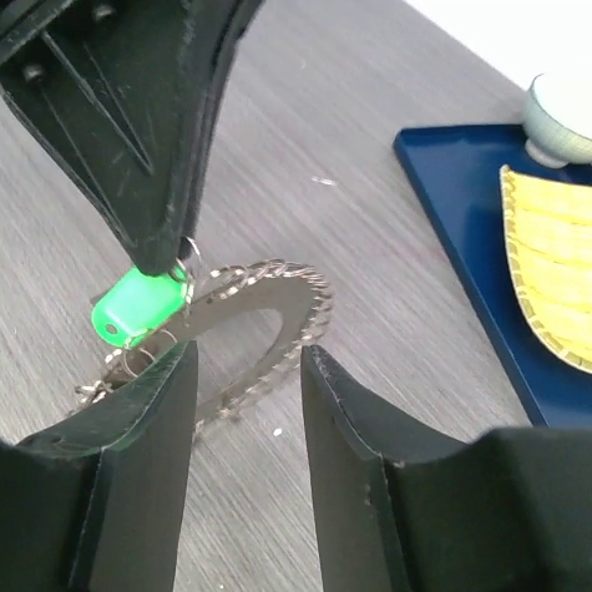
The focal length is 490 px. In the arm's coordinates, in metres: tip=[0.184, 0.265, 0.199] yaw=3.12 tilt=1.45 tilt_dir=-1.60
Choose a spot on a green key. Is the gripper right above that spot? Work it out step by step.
Green key: at (140, 307)
Spot straight below the gripper: (211, 486)
Error right in the picture ≈ -0.039 m
Error up in the picture ≈ 0.030 m
Picture right, in the arm's axes = (cos(yaw), sin(yaw)) = (cos(3.12), sin(3.12)) = (-1.000, 0.022)
Picture up, in the arm's axes = (-sin(yaw), cos(yaw)) = (-0.022, -1.000)
Move = error right × picture right + error up × picture up = -0.039 × (-1.000, 0.022) + 0.030 × (-0.022, -1.000) = (0.038, -0.031) m
New position = tip + move = (0.184, 0.265) + (0.038, -0.031) = (0.222, 0.234) m
Distance to move = √(0.038² + (-0.031)²) = 0.049 m
Lined up (within 0.02 m)? 0.049 ≥ 0.02, so no
